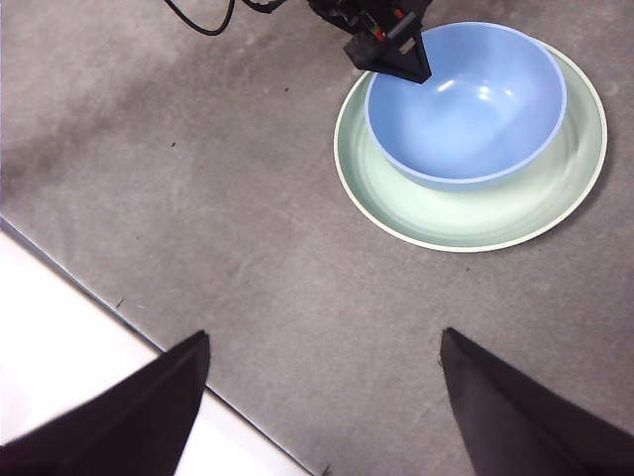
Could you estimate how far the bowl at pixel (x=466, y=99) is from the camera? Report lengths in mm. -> 382 millimetres.
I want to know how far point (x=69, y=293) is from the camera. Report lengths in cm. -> 39.6 centimetres.
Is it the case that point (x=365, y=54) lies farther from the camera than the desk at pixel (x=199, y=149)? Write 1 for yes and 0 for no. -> 0
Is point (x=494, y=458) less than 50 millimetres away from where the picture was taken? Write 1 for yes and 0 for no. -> 0
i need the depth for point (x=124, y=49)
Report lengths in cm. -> 49.8 centimetres.
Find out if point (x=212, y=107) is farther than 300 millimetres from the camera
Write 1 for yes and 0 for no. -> 1
